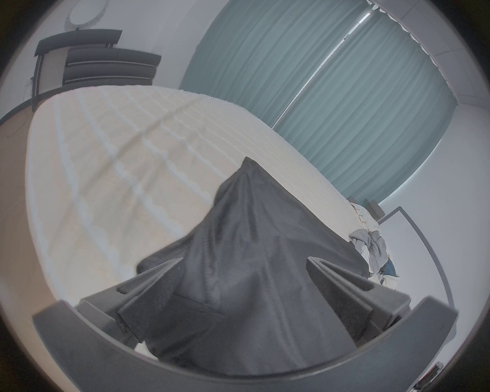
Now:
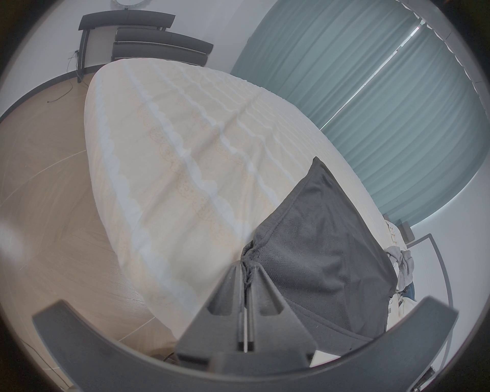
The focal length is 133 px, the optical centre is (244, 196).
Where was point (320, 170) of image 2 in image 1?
[250, 171]
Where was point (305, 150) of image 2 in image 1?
[233, 153]
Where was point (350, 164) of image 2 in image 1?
[308, 156]
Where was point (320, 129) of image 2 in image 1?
[271, 125]
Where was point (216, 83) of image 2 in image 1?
[139, 101]
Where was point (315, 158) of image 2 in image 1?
[246, 159]
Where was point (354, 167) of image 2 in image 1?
[312, 158]
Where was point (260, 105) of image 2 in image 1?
[187, 114]
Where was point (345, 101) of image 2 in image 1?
[295, 96]
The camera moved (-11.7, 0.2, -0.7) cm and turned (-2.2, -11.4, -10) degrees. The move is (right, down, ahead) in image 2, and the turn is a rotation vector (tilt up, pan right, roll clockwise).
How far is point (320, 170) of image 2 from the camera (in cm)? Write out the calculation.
In image 1: (250, 171)
Lens distortion: too large to triangulate
Depth by eye ≈ 32.7 cm
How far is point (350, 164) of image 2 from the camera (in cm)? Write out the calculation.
In image 1: (308, 156)
Lens distortion: too large to triangulate
Depth by eye ≈ 122.9 cm
